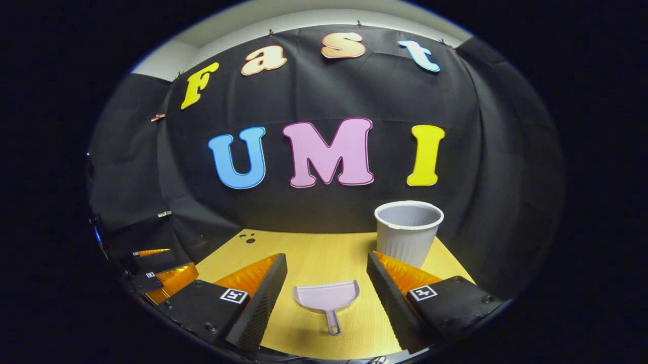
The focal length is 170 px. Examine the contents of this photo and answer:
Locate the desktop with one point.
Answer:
(314,252)

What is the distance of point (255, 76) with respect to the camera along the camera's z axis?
0.497m

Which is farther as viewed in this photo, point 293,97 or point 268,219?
point 268,219

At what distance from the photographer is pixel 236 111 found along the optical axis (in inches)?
21.86

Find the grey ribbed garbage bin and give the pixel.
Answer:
(408,231)

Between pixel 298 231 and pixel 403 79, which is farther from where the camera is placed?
pixel 298 231

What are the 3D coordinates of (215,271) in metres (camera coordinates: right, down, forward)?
(-0.449, 0.402, 0.462)

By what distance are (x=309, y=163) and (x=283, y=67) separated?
19.41 inches

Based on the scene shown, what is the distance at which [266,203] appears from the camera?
710 millimetres

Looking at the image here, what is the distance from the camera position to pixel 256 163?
63.0 centimetres

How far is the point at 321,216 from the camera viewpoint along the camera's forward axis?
2.302 ft

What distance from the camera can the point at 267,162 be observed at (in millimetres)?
630

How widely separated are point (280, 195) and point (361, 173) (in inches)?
14.07

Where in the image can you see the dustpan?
[328, 300]

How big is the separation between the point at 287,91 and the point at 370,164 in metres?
0.457

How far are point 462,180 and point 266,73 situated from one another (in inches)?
40.15

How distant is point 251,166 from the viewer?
63.6cm

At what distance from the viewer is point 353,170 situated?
0.605 metres

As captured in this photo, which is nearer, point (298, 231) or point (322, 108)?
point (322, 108)

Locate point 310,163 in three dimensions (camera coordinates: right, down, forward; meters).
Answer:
(-0.055, -0.101, 0.618)
